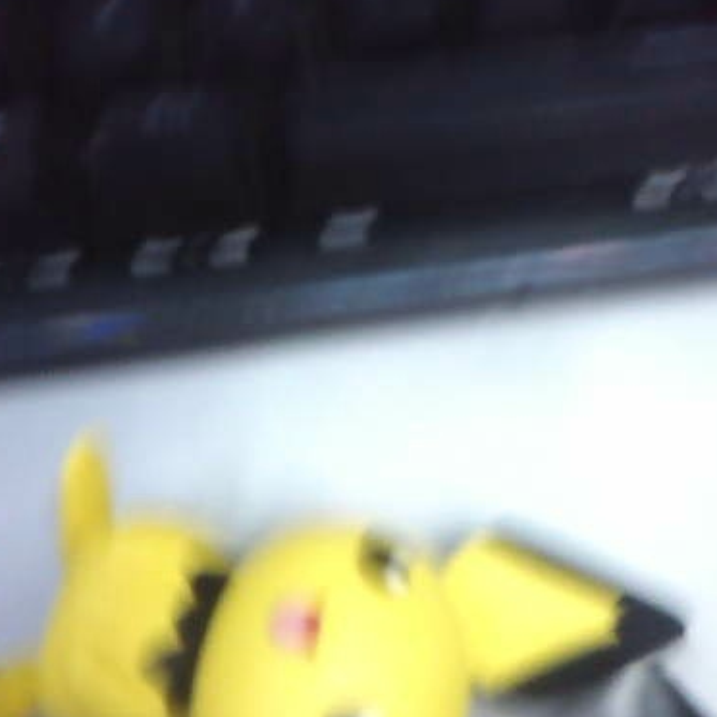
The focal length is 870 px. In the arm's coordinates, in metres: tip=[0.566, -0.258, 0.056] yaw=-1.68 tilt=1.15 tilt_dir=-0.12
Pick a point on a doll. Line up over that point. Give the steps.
Doll: pixel (284, 644)
Going straight down, the gripper lands at: (308, 676)
Error right in the image ≈ -0.001 m
Error up in the image ≈ -0.001 m
Image right, in the arm's axes = (cos(yaw), sin(yaw)) = (cos(-1.68), sin(-1.68)) = (-0.109, -0.994)
Image up, in the arm's axes = (-sin(yaw), cos(yaw)) = (0.994, -0.109)
Move = error right × image right + error up × image up = -0.001 × (-0.109, -0.994) + (-0.001) × (0.994, -0.109) = (-0.001, 0.001) m
Target = tip + move = (0.566, -0.258) + (-0.001, 0.001) = (0.565, -0.257) m
Distance to move = √((-0.001)² + 0.001²) = 0.001 m
Lined up before moving (within 0.02 m)? 0.001 < 0.02, so yes
